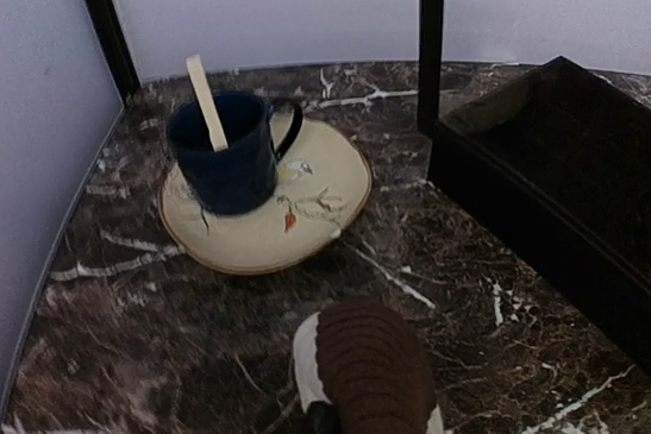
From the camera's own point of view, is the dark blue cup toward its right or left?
left
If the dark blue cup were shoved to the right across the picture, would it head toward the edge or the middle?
the middle
